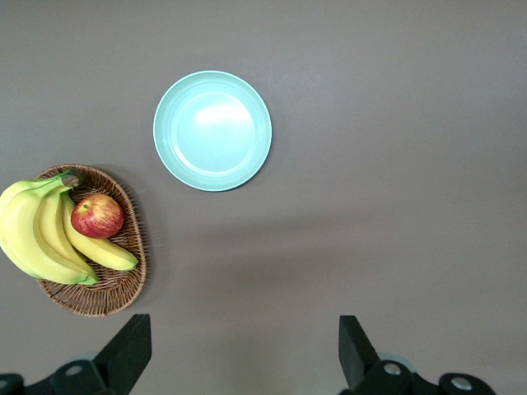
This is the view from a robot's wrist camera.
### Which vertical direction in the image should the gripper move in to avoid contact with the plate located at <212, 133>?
down

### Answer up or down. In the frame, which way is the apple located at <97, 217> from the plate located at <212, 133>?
down

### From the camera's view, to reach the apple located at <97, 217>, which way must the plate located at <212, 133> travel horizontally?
left

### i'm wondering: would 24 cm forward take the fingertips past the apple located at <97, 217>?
no

